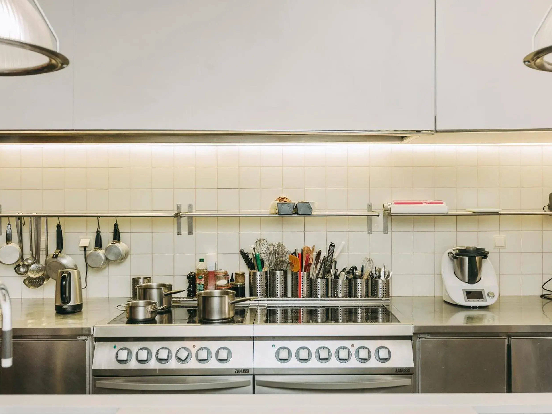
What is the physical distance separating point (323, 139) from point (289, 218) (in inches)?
19.7

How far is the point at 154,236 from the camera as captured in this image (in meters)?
2.72

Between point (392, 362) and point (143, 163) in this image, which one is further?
point (143, 163)

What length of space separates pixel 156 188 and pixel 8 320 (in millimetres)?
1810

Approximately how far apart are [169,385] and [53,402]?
797 mm

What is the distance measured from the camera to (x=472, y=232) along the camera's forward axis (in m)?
2.71

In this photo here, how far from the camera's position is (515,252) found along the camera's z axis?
2704 millimetres

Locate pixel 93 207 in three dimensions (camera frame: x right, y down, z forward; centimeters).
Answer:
(-102, 0, 271)

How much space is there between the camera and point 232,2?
7.43 feet

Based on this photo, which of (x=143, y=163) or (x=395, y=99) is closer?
(x=395, y=99)

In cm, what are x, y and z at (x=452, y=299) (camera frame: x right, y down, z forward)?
(90, 47, 243)

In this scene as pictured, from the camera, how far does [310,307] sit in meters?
2.50

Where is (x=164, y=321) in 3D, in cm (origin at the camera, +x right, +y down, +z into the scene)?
(-51, 52, 219)

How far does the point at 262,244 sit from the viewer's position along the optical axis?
2.70 metres

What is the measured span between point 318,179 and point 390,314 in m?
0.86

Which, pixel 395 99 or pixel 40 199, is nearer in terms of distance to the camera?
pixel 395 99

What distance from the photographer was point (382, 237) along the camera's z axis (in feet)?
8.91

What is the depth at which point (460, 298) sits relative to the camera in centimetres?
240

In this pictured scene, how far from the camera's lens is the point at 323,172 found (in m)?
2.71

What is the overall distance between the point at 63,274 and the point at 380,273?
159 cm

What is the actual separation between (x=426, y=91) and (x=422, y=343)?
1.14 m
